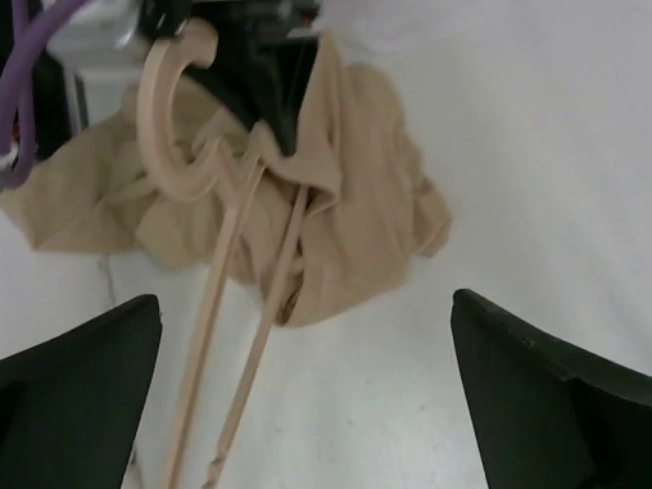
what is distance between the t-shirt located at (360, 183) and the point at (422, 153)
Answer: About 11.5 cm
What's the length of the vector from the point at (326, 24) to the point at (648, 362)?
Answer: About 47.0 cm
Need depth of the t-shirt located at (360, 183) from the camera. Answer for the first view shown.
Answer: About 43.5 cm
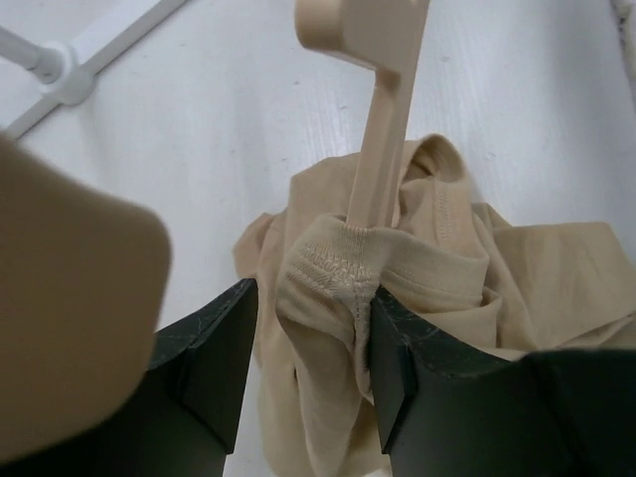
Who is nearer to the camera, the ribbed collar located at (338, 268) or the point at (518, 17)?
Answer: The ribbed collar located at (338, 268)
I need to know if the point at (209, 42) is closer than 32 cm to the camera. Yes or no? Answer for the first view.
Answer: Yes
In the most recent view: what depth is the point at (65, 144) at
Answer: About 41.3 cm
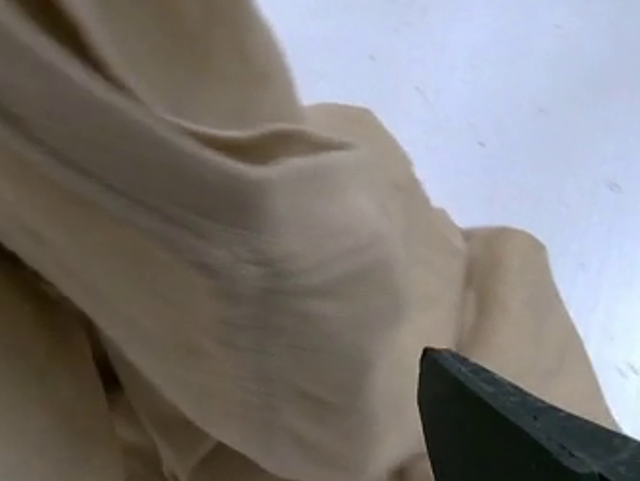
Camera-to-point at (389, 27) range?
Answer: About 40.5 cm
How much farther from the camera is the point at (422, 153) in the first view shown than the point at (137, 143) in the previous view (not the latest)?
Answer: 13.1 cm
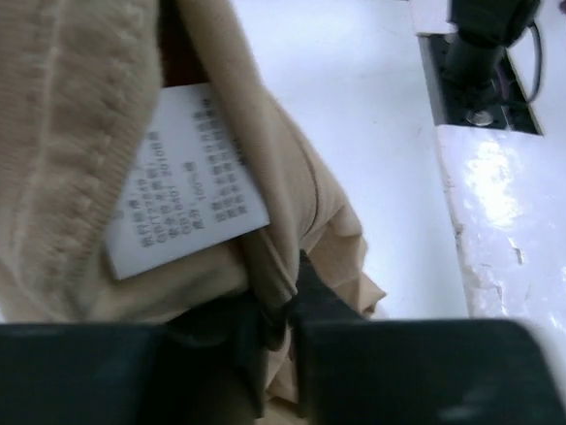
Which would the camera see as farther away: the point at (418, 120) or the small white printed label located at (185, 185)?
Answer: The point at (418, 120)
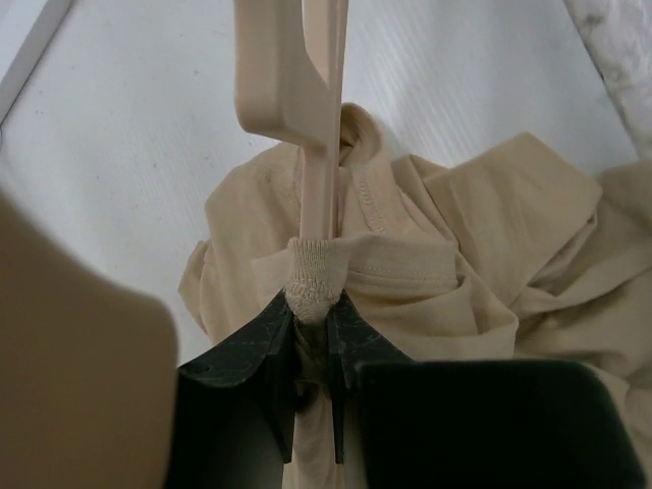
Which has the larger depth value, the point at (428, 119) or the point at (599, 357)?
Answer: The point at (428, 119)
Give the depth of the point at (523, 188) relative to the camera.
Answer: About 21.8 cm
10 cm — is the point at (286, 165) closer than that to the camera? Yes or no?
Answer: No
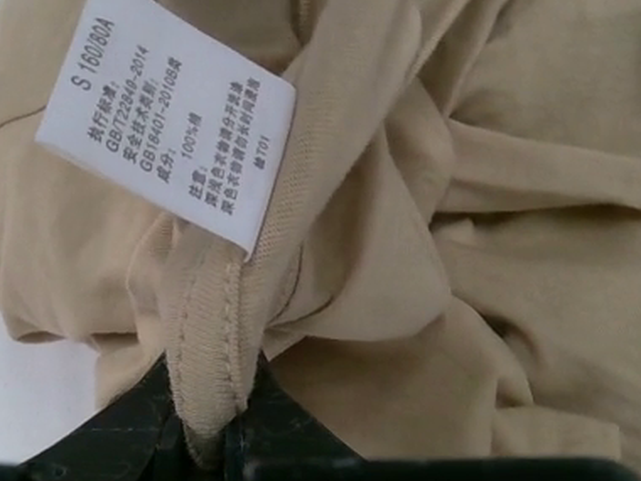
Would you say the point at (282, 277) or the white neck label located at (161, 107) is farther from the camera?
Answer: The point at (282, 277)
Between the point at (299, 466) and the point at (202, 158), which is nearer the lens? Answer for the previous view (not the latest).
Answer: The point at (299, 466)
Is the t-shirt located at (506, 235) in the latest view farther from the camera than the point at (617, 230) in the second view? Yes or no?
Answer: No
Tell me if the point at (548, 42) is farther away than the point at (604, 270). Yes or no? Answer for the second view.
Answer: Yes
